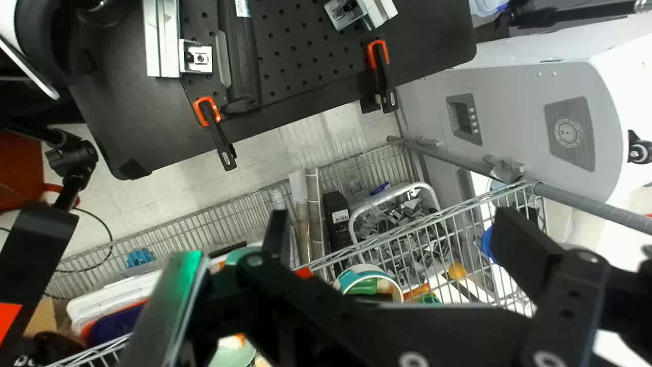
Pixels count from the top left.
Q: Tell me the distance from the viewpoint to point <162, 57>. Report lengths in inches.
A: Maybe 19.6 in.
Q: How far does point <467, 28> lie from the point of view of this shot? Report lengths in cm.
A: Maybe 59.9 cm.
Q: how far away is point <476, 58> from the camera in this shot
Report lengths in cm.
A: Point <476, 58> sits about 84.7 cm away.
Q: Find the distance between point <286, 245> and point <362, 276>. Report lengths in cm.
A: 54.3 cm
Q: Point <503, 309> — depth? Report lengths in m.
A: 0.096 m.
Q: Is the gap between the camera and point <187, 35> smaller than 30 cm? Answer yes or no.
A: no
